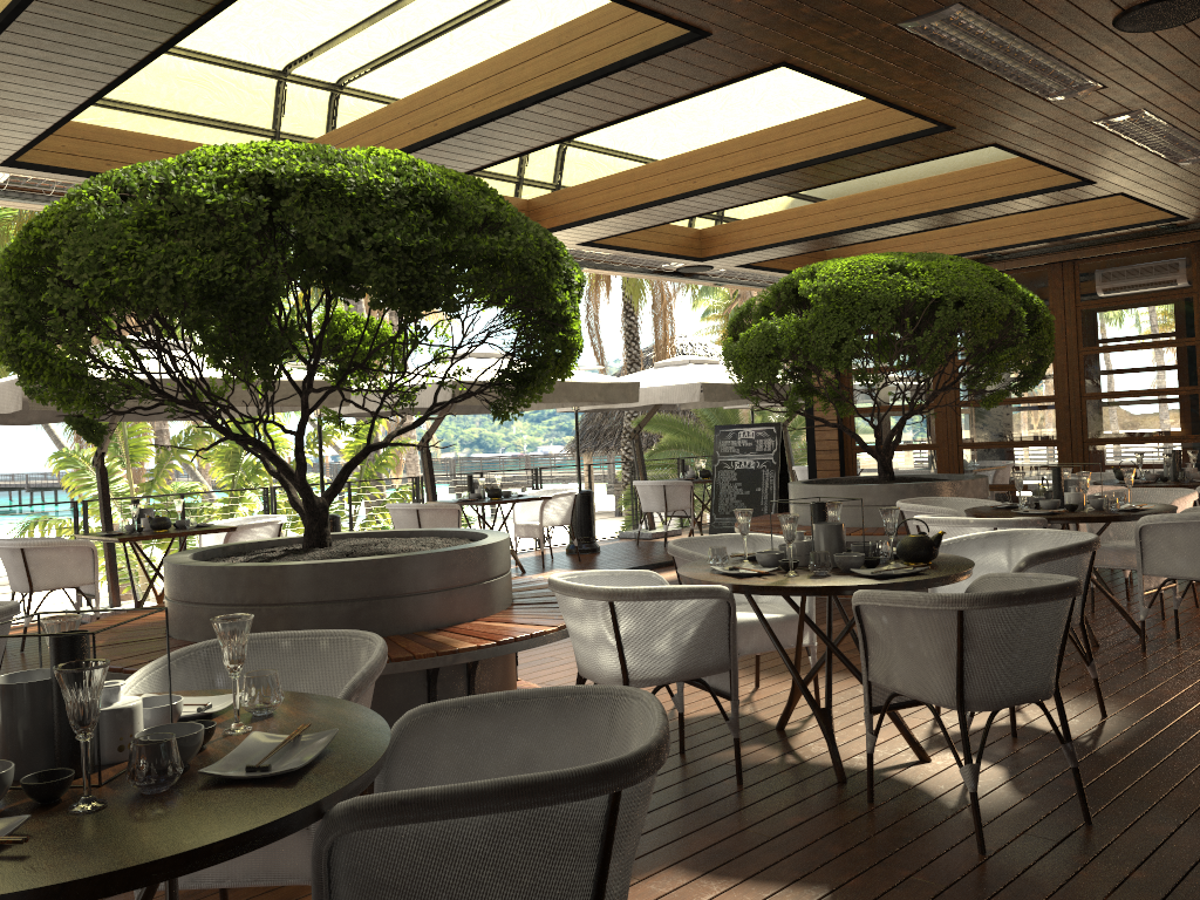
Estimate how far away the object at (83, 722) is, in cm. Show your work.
Edges: (81, 660), (81, 813)
Real size ≈ 24.5 cm
Size in pixels = 813 - 660 = 153 px
Focal length ≈ 1040 px
Distance = focal length * real size / size in pixels = 1040 * 24.5 / 153 = 166.5 cm
